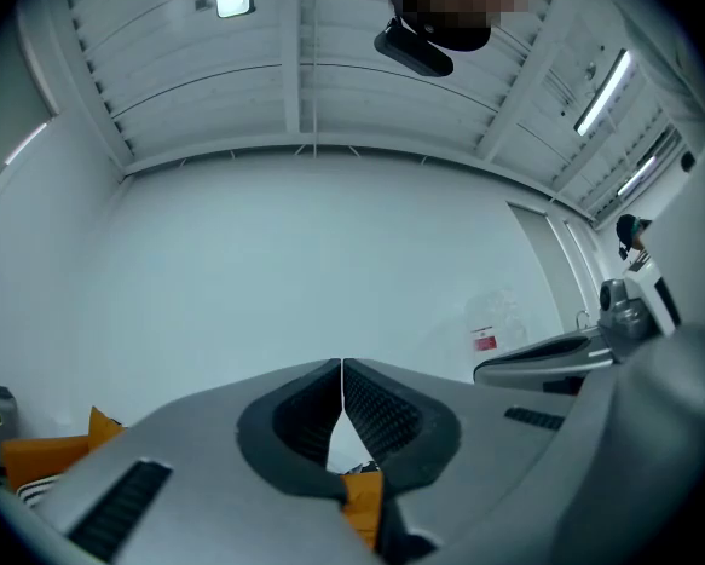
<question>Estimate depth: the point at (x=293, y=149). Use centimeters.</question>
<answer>121.0 cm</answer>
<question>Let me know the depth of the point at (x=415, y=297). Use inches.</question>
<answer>38.3 in</answer>
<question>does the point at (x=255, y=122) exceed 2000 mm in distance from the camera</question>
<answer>no</answer>
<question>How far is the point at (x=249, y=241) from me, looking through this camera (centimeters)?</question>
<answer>96.8 cm</answer>
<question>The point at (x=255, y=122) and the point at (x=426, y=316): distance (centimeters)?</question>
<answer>174.6 cm</answer>
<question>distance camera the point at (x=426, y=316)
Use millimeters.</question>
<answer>931 mm</answer>
